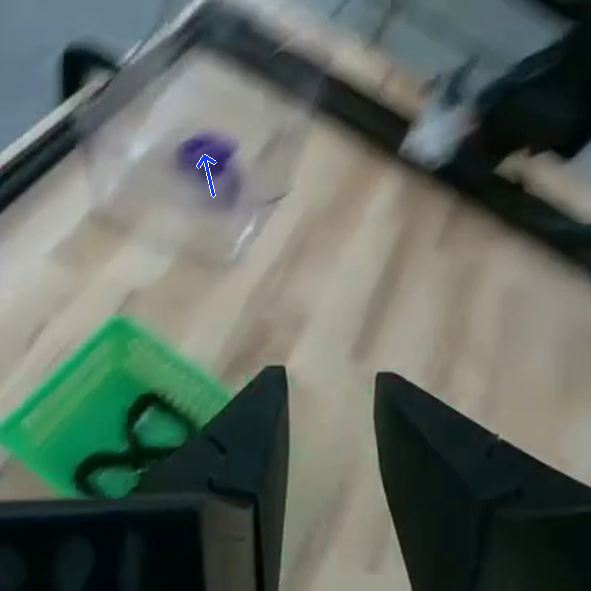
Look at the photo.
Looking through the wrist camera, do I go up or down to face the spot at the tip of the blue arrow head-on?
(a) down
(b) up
b
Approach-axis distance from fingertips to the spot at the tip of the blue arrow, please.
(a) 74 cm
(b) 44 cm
b
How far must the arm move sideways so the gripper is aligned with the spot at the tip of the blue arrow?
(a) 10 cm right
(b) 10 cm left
b
